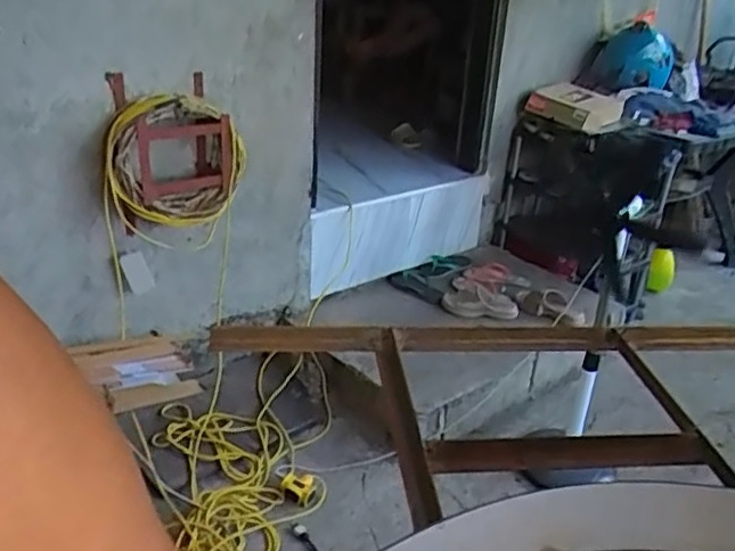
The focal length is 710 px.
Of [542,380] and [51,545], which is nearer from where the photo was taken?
[51,545]

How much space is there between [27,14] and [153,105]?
0.371 meters

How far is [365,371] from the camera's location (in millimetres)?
2000

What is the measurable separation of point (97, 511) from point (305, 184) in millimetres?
2057

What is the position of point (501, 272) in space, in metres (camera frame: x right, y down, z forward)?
(0.522, -0.011, 2.744)

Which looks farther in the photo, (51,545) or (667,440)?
(667,440)

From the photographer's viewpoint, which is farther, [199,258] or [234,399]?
[234,399]

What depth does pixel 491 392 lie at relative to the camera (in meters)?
2.118

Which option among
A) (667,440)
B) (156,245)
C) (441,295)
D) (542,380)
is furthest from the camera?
(441,295)

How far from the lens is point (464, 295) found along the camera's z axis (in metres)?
2.496

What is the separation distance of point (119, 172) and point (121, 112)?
0.147 meters

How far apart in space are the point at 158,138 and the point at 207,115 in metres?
0.195

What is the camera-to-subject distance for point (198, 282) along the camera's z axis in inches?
78.03

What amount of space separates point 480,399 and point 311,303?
2.295 feet

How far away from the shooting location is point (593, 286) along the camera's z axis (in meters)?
2.678

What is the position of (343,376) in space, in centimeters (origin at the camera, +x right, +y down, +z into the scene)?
(-6.8, 29.0, 203.6)

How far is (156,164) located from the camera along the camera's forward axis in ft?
6.176

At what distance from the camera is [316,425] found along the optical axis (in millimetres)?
2064

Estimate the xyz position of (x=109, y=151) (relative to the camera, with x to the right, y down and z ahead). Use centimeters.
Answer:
(-60.2, -28.9, 166.9)

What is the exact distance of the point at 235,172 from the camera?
1.791 m

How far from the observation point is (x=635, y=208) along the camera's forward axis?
1.740 m

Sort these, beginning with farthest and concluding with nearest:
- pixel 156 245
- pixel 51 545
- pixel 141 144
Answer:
pixel 156 245
pixel 141 144
pixel 51 545

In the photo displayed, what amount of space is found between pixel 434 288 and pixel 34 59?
1.489 m
